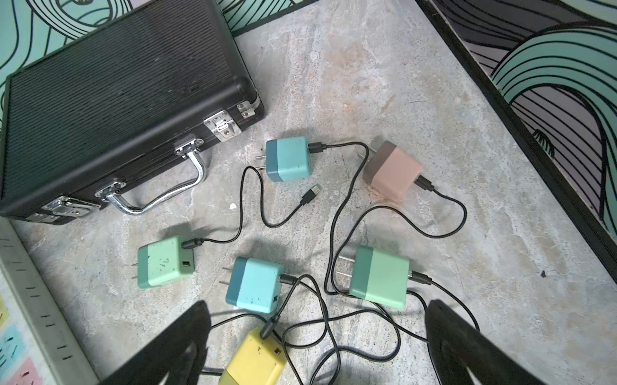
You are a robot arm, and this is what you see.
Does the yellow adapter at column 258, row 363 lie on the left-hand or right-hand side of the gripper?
Left
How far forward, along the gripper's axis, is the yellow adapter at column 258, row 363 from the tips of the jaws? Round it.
Approx. 4 centimeters
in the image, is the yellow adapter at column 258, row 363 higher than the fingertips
No
